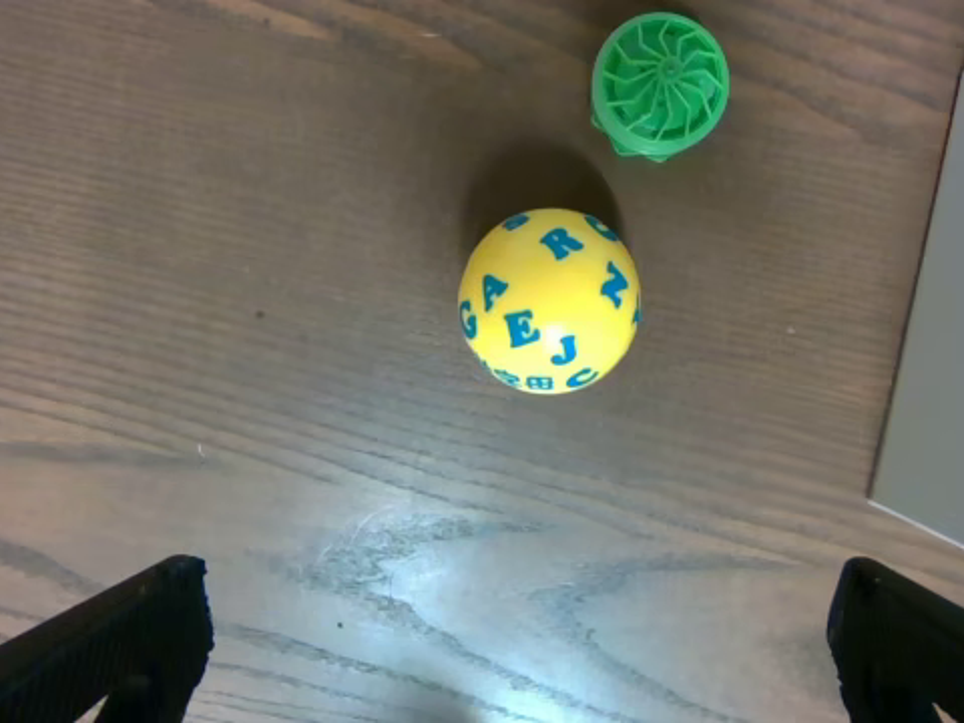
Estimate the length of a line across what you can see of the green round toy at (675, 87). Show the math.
Physical span ≈ 5.0 cm
Opposite edges: (593, 87), (728, 87)
Span in the image = 728 - 593 = 135 px
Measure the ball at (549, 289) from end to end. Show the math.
Physical span ≈ 6.1 cm
Opposite edges: (549, 209), (549, 392)
Span in the image = 392 - 209 = 183 px
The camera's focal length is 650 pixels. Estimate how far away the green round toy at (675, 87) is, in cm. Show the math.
Depth = focal length * physical span / span in the image = 650 * 5.0 / 135 = 24.1 cm
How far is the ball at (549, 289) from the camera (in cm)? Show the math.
Depth = focal length * physical span / span in the image = 650 * 6.1 / 183 = 21.7 cm
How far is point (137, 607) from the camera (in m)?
0.079
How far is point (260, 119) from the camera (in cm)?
26.5
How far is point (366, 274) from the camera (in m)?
0.270
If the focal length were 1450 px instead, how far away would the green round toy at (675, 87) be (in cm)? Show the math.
Depth = focal length * physical span / span in the image = 1450 * 5.0 / 135 = 53.7 cm
